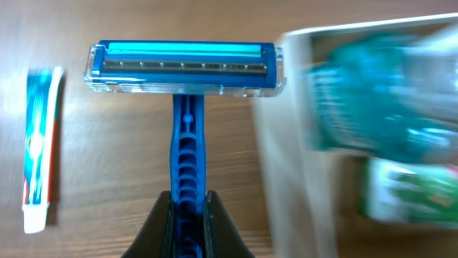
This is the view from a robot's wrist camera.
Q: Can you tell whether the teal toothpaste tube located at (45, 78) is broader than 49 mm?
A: No.
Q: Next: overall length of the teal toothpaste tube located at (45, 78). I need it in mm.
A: The estimated length of the teal toothpaste tube located at (45, 78) is 155 mm.
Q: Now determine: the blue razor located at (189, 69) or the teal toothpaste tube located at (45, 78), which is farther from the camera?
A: Comparing how far the blue razor located at (189, 69) and the teal toothpaste tube located at (45, 78) are from the camera, the farther is the teal toothpaste tube.
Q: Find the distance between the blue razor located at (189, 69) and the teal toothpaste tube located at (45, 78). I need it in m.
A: The estimated distance from the teal toothpaste tube located at (45, 78) to the blue razor located at (189, 69) is 0.235 m.
